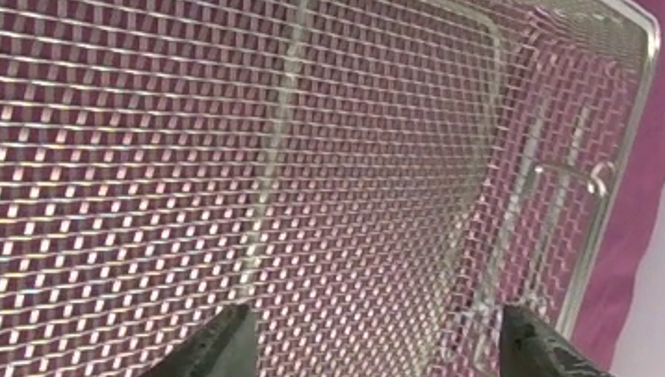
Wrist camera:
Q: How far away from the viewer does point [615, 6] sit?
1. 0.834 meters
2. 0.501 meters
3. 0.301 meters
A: 3
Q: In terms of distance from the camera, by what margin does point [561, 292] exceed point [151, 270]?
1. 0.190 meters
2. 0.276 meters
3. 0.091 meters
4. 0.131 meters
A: 4
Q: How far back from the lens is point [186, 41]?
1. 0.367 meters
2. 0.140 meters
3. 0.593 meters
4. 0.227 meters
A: 4
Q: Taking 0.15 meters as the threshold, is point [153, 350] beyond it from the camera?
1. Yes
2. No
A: 1
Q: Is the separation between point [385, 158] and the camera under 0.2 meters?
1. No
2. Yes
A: 1
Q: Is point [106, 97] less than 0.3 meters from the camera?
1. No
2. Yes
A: 2
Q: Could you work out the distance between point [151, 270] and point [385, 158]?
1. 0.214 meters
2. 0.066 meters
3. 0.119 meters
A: 3
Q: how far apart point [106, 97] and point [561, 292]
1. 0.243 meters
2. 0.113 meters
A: 1
